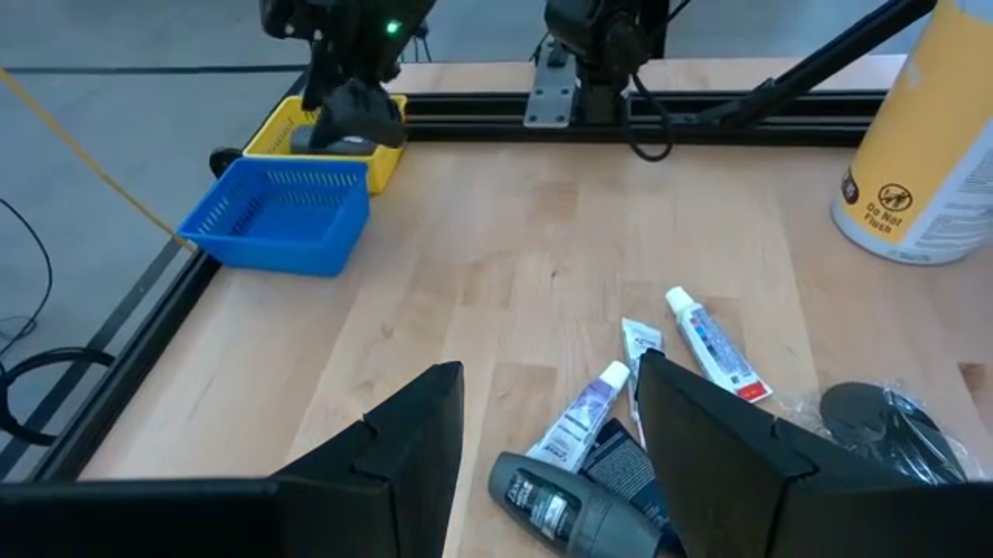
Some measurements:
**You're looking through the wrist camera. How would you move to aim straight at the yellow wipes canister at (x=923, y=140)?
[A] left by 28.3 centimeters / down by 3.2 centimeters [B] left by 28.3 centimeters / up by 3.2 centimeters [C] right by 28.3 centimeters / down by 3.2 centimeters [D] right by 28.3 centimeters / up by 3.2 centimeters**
D

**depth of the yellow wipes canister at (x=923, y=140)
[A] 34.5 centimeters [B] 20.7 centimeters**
A

